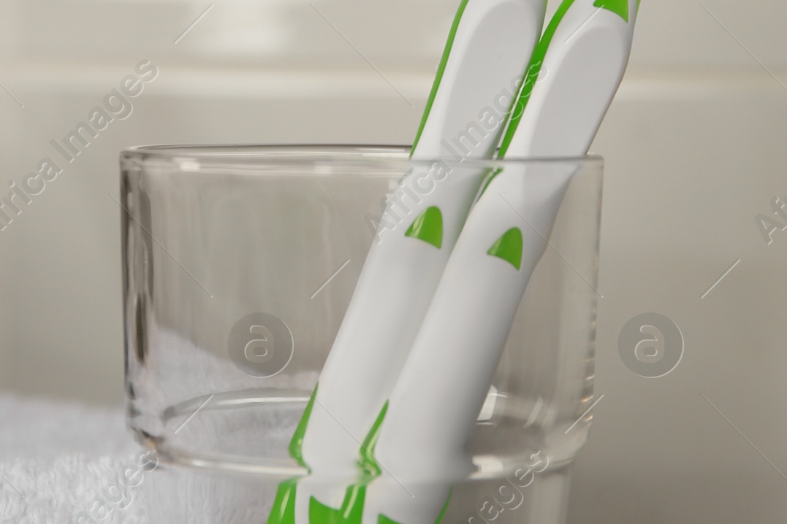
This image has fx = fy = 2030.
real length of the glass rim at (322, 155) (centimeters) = 7.0
